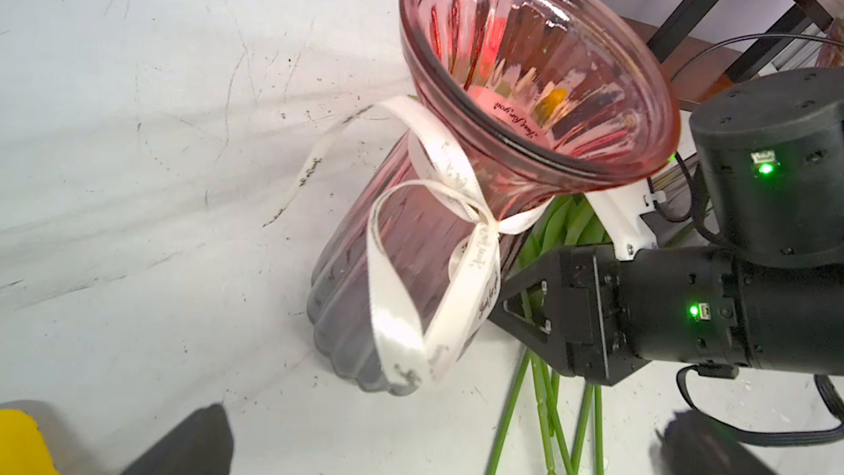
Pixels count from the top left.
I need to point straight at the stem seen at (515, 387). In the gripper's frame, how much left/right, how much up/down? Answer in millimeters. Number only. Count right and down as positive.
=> 42, 168
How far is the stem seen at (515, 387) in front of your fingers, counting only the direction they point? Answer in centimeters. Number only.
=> 15.1
